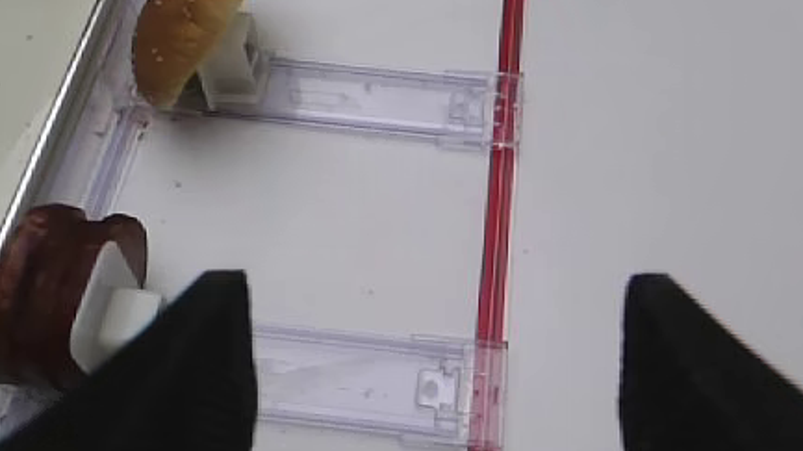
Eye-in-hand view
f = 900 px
[request] The pale bun disc located at [188, 10] sits on which side of the fingers, left or right?
[reply] left
[request] Robot self-check: advance 40 centimeters in gripper direction; still short of the pale bun disc located at [188, 10]? Reply YES or NO.
[reply] NO
